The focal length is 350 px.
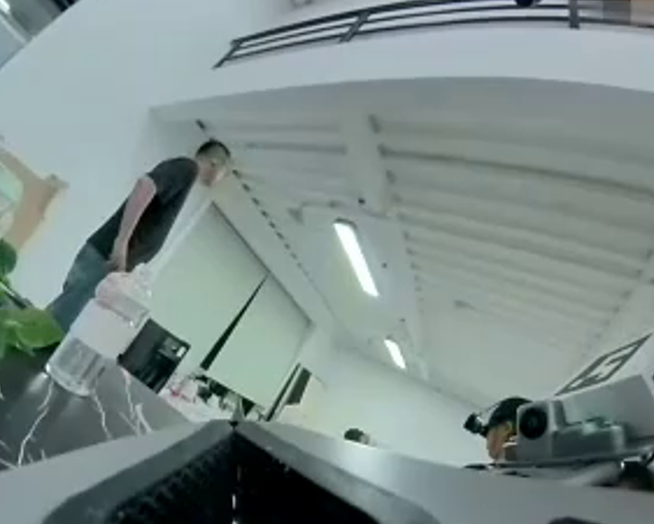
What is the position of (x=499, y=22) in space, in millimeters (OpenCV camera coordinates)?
(1183, -1494, 1998)

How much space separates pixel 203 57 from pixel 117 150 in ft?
4.627

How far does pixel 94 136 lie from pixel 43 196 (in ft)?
2.389

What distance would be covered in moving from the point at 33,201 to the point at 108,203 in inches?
28.56

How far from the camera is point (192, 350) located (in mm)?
4429

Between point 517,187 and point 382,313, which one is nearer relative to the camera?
point 517,187

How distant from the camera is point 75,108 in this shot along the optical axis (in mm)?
2342

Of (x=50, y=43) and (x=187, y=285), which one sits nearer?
(x=50, y=43)

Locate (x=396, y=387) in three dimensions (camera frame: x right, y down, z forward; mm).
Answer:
(1272, 2184, 6156)

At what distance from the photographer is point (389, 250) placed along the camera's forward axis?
11.758 ft

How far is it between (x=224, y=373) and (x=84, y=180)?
11.640 ft

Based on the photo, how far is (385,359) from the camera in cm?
631.5

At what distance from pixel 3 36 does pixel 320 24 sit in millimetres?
2868

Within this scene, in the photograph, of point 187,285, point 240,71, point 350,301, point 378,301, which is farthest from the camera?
point 350,301

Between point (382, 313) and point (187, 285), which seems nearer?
point (187, 285)

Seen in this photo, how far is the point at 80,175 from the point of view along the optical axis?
99.86 inches

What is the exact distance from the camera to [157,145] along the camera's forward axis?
309.6cm

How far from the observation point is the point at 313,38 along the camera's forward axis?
2811 mm

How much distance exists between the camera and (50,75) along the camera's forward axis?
2.088m

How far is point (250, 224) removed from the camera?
4.469 meters

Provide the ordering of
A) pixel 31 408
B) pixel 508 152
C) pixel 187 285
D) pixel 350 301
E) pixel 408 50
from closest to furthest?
1. pixel 31 408
2. pixel 408 50
3. pixel 508 152
4. pixel 187 285
5. pixel 350 301

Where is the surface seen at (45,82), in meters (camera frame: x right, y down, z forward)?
(-2.230, -1.523, 2.072)

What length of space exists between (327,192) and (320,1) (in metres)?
2.618
